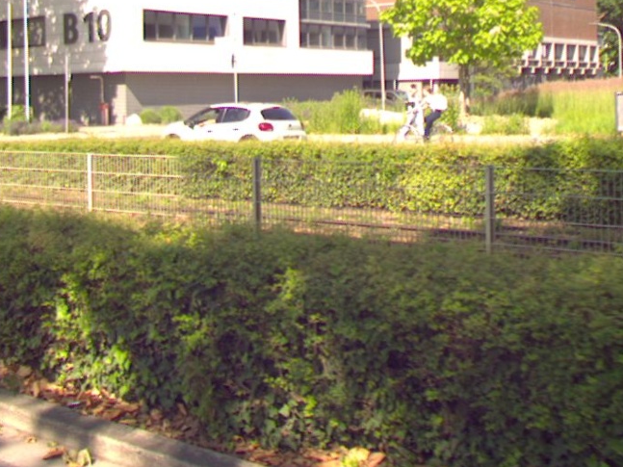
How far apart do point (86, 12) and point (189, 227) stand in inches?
1668

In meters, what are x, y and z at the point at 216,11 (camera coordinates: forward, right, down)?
(54.19, -5.51, -12.42)

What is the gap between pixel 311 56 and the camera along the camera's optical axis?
61.2m

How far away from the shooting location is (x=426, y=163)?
11.8 meters

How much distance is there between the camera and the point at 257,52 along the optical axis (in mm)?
57209

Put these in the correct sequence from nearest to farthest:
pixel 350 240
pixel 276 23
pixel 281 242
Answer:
1. pixel 281 242
2. pixel 350 240
3. pixel 276 23

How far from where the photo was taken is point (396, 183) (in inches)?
478

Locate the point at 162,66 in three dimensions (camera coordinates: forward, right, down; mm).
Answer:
(51390, -8149, -8759)

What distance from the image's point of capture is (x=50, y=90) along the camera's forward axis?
5424 cm

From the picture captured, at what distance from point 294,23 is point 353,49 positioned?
654 centimetres

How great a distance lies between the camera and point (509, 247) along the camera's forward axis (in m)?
9.51

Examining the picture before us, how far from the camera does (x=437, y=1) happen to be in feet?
105

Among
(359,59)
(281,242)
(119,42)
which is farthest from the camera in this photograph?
(359,59)

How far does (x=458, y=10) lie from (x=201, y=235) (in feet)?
83.0

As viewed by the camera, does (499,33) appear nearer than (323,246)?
No

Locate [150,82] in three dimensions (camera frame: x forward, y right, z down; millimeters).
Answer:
(51432, -8766, -7956)

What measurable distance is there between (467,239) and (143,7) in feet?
140

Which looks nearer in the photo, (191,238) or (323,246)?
(323,246)

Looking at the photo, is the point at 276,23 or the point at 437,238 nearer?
the point at 437,238

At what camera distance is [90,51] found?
1991 inches

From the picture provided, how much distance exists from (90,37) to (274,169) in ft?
131

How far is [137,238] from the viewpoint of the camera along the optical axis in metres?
10.5

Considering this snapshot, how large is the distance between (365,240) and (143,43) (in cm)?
4266
